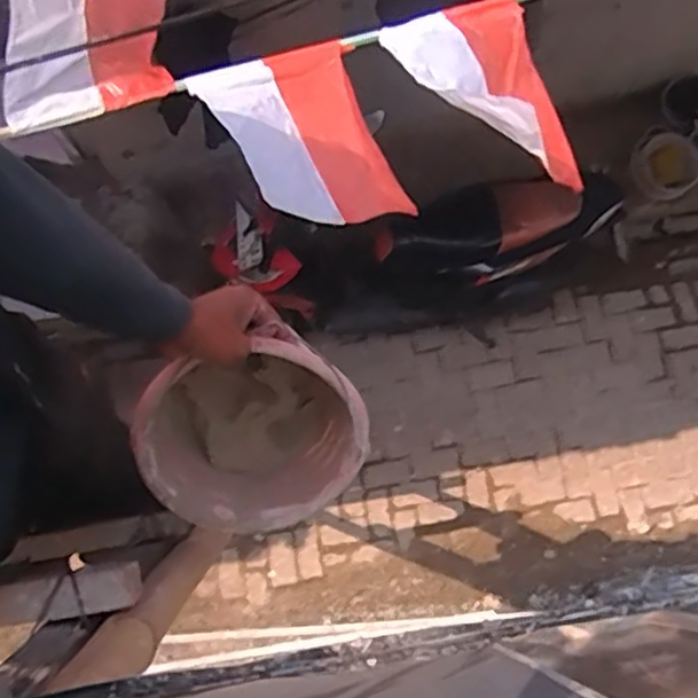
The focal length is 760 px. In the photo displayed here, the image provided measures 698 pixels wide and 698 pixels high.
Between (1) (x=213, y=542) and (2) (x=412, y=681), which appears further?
(2) (x=412, y=681)

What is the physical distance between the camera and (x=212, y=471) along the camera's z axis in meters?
0.88

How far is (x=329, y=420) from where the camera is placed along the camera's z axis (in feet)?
2.89

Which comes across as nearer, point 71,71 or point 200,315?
point 71,71

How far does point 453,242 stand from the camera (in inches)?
99.80

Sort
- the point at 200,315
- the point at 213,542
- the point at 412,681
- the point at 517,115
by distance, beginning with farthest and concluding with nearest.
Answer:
the point at 412,681, the point at 213,542, the point at 200,315, the point at 517,115

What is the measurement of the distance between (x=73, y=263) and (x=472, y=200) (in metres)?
2.06

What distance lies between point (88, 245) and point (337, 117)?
216 mm

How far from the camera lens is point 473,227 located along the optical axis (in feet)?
8.25

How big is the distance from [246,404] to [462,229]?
5.822 feet

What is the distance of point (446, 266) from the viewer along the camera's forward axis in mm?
2595

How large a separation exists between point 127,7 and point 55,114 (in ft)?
0.31

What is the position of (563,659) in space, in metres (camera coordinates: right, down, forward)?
(0.722, 1.046, 2.528)

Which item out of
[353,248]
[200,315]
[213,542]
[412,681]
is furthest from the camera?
[353,248]

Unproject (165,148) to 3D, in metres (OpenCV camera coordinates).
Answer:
(-0.637, -0.697, 2.647)

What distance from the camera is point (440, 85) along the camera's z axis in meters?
0.56

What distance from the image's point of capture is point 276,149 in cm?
51.6

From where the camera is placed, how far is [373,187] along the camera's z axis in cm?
51.6

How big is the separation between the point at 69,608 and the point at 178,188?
2.29m

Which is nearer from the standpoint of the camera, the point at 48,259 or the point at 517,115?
the point at 517,115

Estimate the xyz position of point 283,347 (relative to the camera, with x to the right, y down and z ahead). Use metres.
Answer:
(-0.065, -0.001, 0.758)

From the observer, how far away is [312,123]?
21.24 inches

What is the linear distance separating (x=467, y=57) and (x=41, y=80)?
31.6cm
